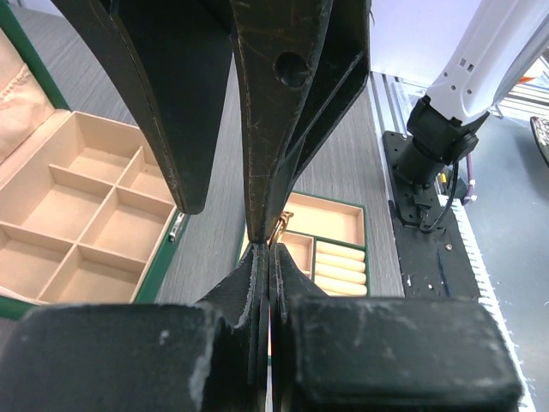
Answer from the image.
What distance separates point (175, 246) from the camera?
0.377 metres.
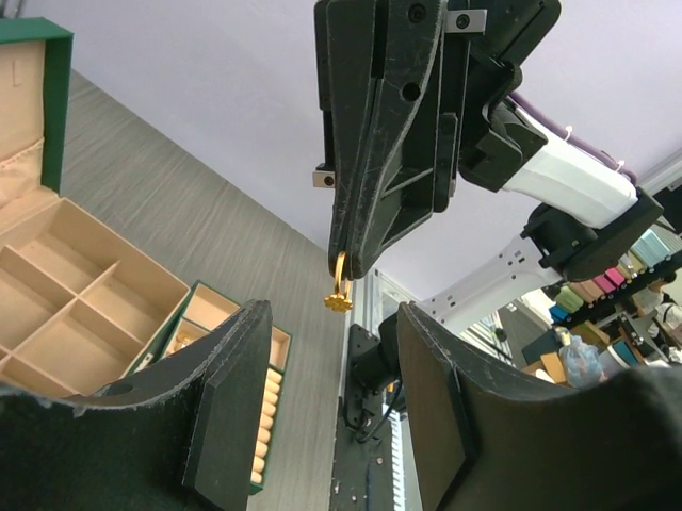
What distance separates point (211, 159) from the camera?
0.771 metres.
